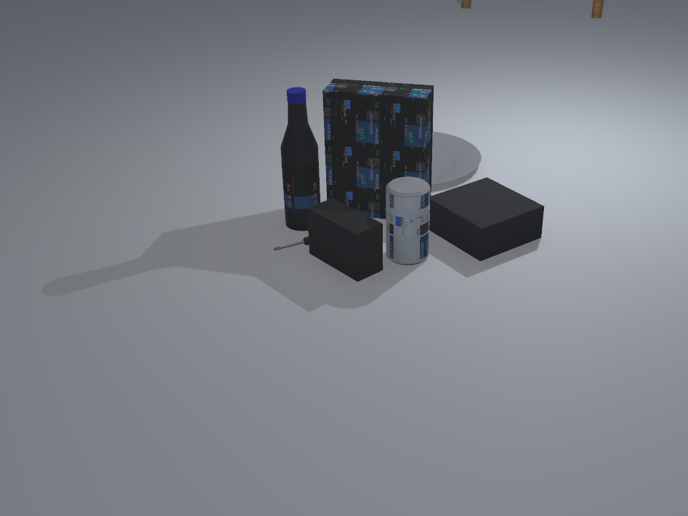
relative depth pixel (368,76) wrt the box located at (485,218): 0.8 metres
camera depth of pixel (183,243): 1.5 metres
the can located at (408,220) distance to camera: 1.3 metres
